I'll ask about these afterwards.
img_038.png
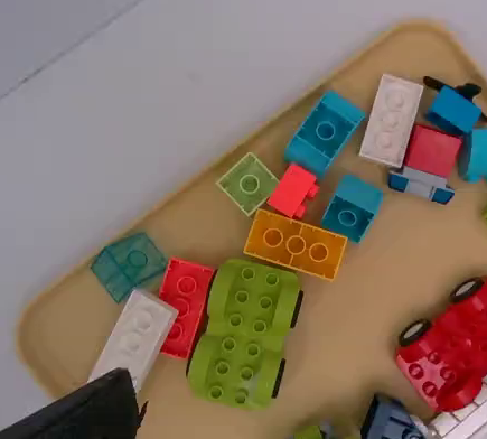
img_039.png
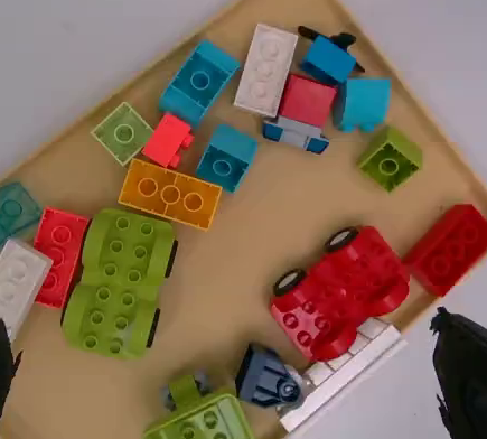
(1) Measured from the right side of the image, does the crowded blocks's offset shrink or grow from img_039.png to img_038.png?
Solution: shrink
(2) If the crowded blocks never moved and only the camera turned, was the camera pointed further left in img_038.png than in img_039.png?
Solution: yes
